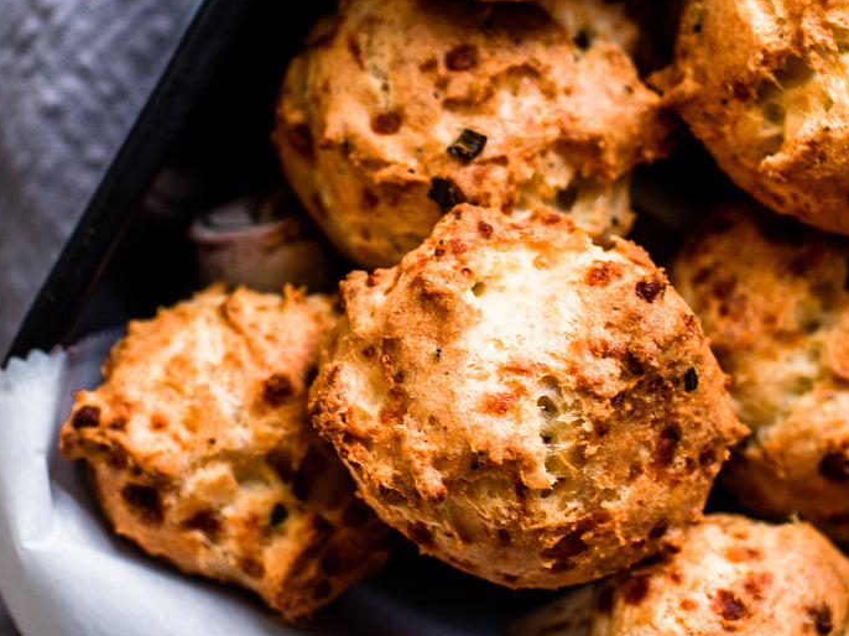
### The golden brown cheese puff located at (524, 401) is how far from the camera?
25.5 cm

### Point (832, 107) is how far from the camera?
27.0 cm

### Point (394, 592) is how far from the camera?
32.1 cm

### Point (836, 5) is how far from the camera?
27.1 cm

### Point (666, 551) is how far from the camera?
27.9 cm

